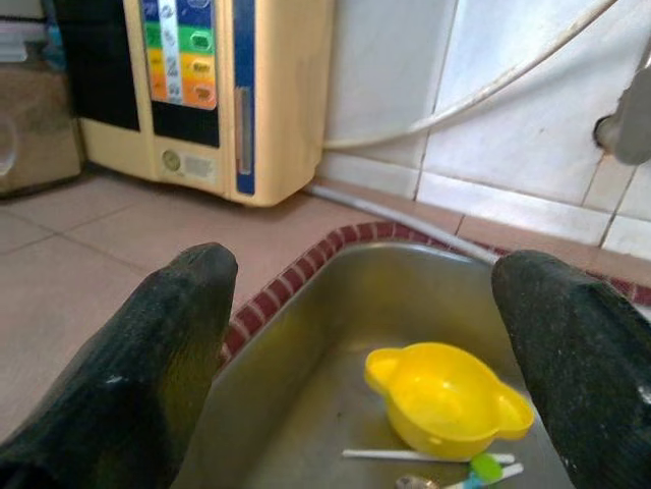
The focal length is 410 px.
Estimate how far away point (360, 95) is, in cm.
44.5
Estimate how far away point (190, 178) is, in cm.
36.4
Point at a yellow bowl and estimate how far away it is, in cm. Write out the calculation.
Position in the image: (451, 406)
Opposite edges: (406, 442), (477, 359)
Size in the image = sqrt((477 - 406)^2 + (442 - 359)^2) = 109 px
Physical size: about 10.1 cm
Distance from the camera = focal length * physical size / size in the image = 410 * 10.1 / 109 = 38.0 cm
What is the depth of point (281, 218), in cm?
38.3
